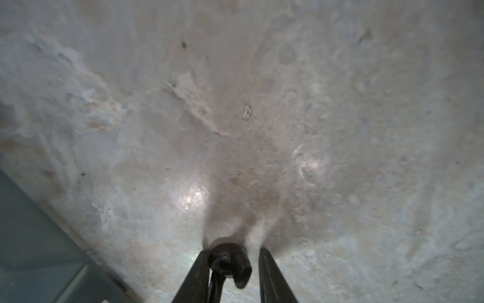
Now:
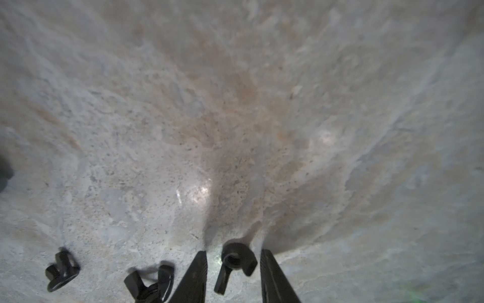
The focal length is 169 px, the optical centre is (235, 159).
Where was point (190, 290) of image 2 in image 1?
on the gripper
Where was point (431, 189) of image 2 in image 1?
out of view
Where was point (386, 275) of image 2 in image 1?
out of view
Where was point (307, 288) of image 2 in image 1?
out of view
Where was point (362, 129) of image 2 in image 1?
out of view
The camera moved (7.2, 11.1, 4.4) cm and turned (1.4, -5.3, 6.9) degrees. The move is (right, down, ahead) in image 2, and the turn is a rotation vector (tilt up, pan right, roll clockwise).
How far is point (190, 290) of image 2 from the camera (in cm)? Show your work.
Same point in image 1: it moves with the camera, so can't triangulate
Estimated depth ≈ 6.5 cm
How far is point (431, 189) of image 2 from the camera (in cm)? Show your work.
Same point in image 1: out of view, so can't triangulate
Estimated depth ≈ 7.3 cm
